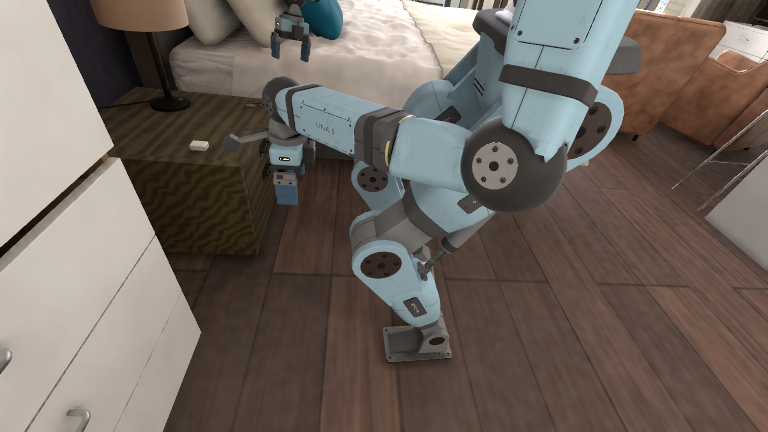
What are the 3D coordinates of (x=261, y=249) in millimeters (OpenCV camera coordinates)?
(-516, 141, 1380)

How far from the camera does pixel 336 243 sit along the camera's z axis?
1.46 metres

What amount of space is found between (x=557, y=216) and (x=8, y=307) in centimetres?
200.8

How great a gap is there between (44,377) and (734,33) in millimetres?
5361

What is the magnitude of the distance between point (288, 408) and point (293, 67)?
1.30 m

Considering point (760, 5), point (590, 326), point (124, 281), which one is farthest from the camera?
point (760, 5)

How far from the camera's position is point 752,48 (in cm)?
316.4

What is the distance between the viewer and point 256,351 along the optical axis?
105.9 centimetres

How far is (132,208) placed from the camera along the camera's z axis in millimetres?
643

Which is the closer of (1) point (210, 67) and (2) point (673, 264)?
(1) point (210, 67)

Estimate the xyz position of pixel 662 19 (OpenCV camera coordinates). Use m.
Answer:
(1.815, -1.280, 2.136)

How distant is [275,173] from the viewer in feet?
1.94

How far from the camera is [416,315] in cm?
88.4

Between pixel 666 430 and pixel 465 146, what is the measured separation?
50.94 inches

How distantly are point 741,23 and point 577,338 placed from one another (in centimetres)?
438.0

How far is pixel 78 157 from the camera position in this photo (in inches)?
19.95

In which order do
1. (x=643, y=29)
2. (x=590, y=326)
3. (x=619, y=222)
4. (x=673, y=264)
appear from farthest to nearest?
(x=643, y=29) → (x=619, y=222) → (x=673, y=264) → (x=590, y=326)

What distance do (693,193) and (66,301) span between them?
308.7cm

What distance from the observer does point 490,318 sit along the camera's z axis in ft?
4.14

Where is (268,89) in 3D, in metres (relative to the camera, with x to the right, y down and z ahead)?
(-0.186, -0.204, 0.529)

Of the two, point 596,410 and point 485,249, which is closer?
point 596,410

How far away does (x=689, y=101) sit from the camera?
9.015 feet

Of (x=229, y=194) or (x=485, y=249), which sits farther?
(x=485, y=249)
